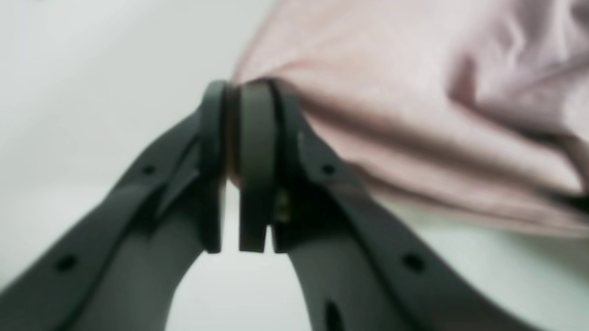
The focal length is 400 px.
**I'd like the distance from the camera to the point at [389, 270]. Give it in cm. Tell me briefly.**
6.4 cm from the camera.

**camera to the point at [115, 29] distance pls
Give it in cm. Tell me briefly.**
26.3 cm, roughly.

**What's the depth to the point at [334, 217] (cm)? Tell me briefly.**
Estimated at 7.9 cm.

**Next, the distance between the point at [334, 217] and the point at [125, 148]. Give it in cm. Tell me briefly.**
Best guess: 24.0 cm.

**Under 39 cm from the camera, the point at [18, 220]? Return a boolean.**
True

**Is the point at [185, 141] or the point at [125, 148] the nearer one? Tell me briefly.**
The point at [185, 141], I think.

**Tell me the distance from the camera to the point at [463, 234]. Give it in cm. Answer in a sentence.**
Its depth is about 25.1 cm.

**Find the distance between the point at [185, 141] and the point at [389, 270]. Give it in cm. Tell me briefly.**
About 5.4 cm.

